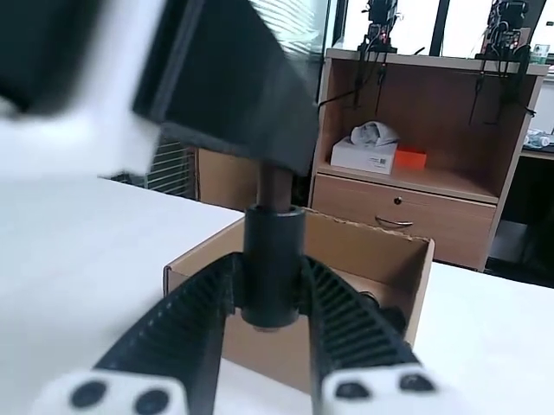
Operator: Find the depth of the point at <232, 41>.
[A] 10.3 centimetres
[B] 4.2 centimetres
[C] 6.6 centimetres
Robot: [C]
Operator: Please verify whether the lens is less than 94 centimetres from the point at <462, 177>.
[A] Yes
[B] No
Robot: [B]
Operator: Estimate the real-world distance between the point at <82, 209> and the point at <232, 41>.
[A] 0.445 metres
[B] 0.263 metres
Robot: [A]
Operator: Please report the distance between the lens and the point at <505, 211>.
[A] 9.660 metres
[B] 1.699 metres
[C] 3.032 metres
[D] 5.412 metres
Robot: [B]
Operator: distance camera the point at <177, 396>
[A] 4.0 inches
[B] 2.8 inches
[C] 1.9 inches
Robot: [B]
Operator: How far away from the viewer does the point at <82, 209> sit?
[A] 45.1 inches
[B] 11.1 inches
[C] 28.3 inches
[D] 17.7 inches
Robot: [D]
